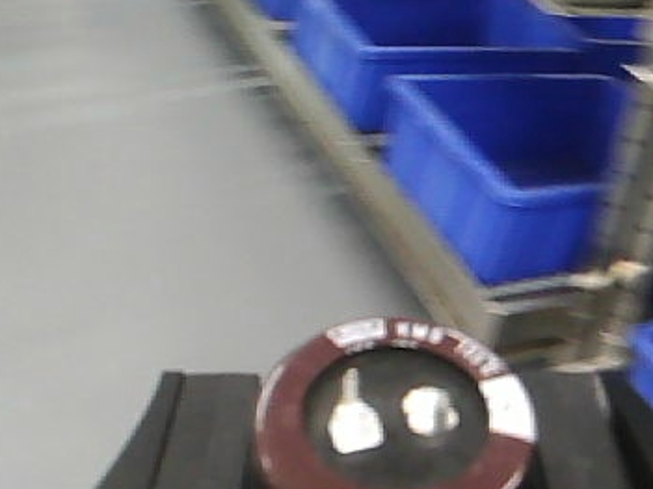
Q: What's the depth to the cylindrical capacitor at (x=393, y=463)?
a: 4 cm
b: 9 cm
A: b
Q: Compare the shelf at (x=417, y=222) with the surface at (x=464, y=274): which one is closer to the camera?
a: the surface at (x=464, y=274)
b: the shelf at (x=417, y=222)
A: a
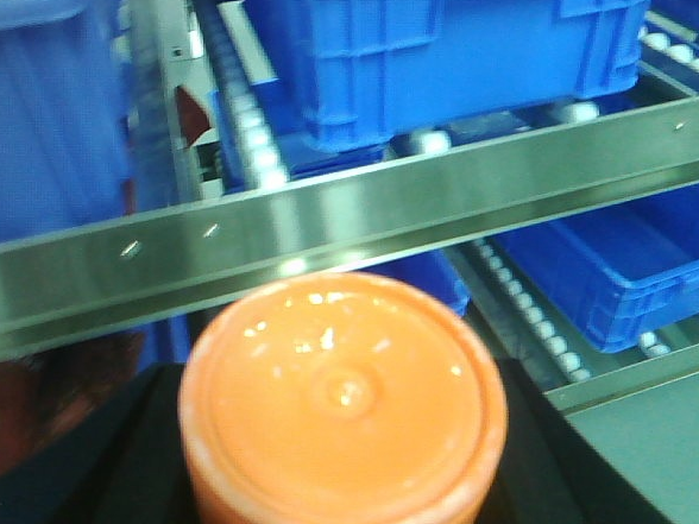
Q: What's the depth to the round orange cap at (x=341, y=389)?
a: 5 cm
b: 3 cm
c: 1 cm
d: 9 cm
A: d
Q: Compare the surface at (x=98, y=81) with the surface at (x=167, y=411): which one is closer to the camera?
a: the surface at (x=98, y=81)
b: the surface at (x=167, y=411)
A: b
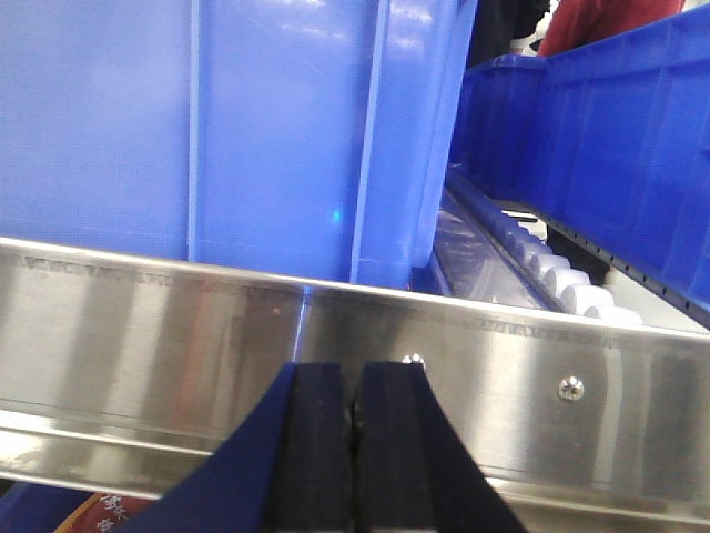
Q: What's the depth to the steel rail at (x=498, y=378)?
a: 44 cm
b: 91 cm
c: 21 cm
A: c
